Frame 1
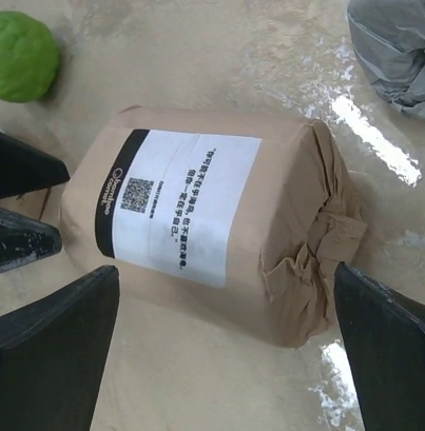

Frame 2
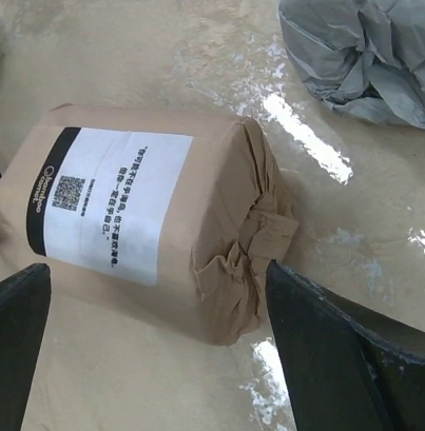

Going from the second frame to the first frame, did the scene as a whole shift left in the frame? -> no
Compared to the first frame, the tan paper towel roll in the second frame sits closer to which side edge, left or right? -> left
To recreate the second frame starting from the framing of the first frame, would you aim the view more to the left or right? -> right
